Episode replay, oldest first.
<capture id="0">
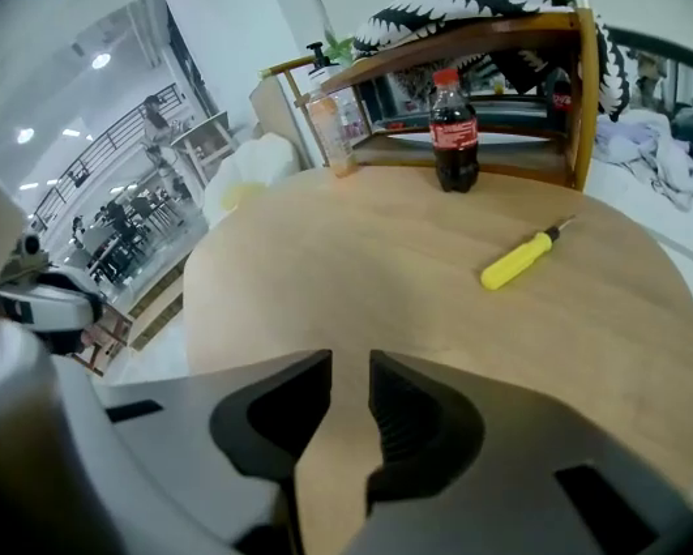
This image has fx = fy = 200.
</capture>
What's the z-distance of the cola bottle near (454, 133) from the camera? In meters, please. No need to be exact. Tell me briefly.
Around 0.18 m.
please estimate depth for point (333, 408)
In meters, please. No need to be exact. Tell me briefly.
Roughly 0.14 m.
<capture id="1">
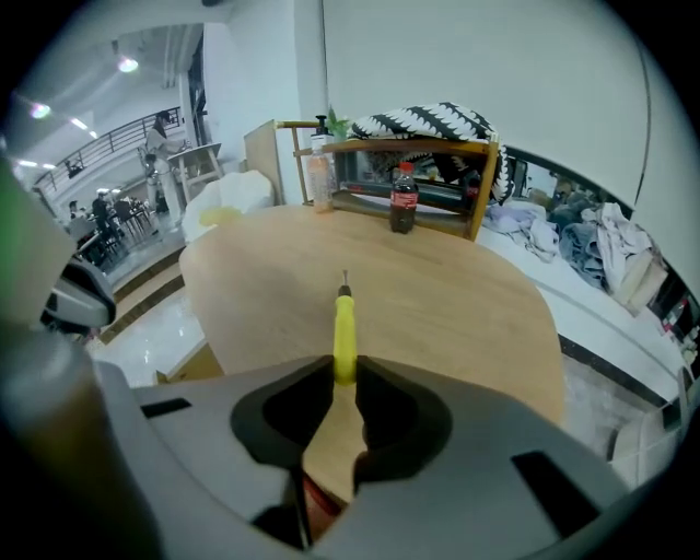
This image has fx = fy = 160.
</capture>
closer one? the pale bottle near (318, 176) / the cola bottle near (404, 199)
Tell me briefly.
Looks like the cola bottle.
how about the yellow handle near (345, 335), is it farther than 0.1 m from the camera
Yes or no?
Yes
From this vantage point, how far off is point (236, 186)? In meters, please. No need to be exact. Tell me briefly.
1.26 m from the camera.
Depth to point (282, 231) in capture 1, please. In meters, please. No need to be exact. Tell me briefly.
About 0.45 m.
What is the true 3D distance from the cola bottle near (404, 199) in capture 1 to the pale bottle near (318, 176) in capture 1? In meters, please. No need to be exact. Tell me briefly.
Approximately 0.29 m.
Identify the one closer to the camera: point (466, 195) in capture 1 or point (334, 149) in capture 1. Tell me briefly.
Point (334, 149) in capture 1 is the nearer one.
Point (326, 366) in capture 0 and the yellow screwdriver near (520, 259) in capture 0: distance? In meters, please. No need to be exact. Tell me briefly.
Around 0.18 m, point to point.
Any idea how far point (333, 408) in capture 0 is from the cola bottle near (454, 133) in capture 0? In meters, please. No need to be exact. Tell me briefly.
approx 0.31 m
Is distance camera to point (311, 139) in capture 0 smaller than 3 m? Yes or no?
Yes
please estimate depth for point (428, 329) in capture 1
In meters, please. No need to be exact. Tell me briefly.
Roughly 0.19 m.
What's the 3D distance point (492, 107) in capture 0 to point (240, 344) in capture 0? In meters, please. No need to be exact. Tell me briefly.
Just about 1.19 m.
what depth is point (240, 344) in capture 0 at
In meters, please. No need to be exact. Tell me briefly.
Roughly 0.21 m.
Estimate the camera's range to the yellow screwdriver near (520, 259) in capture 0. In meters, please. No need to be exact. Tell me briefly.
Its depth is about 0.14 m.
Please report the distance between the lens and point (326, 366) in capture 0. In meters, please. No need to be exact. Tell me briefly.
Somewhere near 0.10 m.
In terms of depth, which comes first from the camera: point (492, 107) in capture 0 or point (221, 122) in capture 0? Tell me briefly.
Point (492, 107) in capture 0.
